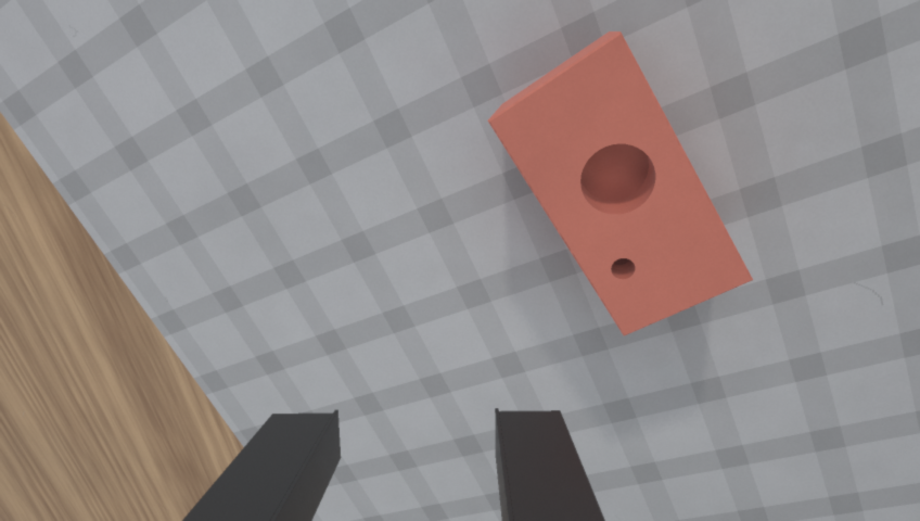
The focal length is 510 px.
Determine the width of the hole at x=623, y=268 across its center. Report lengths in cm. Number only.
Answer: 0.6
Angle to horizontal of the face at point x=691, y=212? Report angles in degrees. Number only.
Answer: 0
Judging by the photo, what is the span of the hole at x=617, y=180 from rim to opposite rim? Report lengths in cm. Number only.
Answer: 1.7
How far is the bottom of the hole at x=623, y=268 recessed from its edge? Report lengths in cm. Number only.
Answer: 0.9
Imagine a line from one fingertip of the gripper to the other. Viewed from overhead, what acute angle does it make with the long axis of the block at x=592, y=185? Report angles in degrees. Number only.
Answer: 57
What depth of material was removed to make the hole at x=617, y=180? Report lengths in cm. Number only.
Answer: 1.1
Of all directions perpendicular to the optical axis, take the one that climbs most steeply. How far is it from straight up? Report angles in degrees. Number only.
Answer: 64
